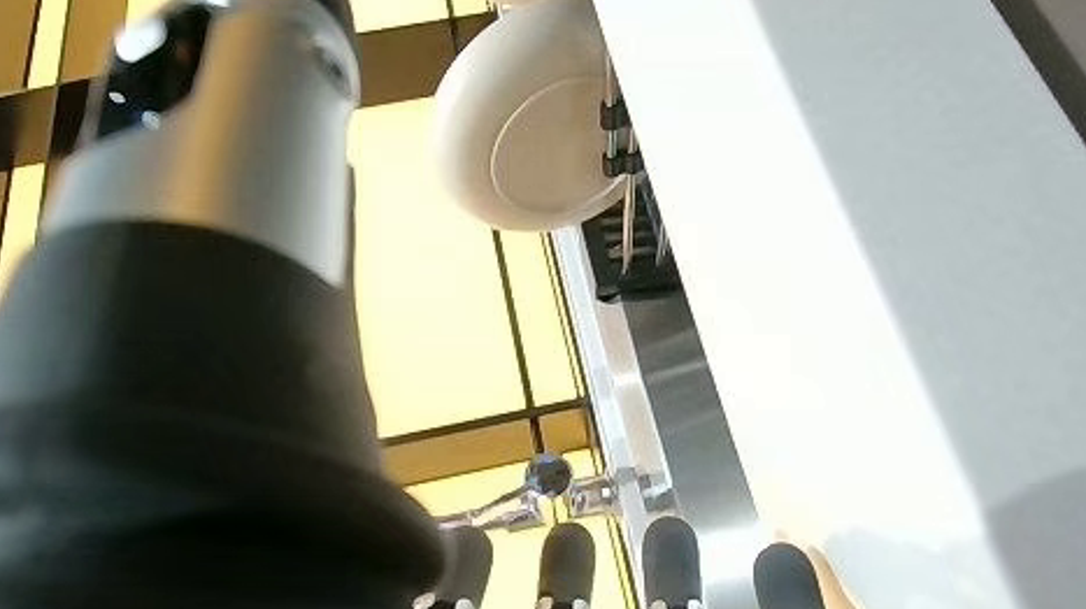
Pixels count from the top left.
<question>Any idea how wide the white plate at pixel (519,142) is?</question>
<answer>Approx. 4.4 inches.</answer>
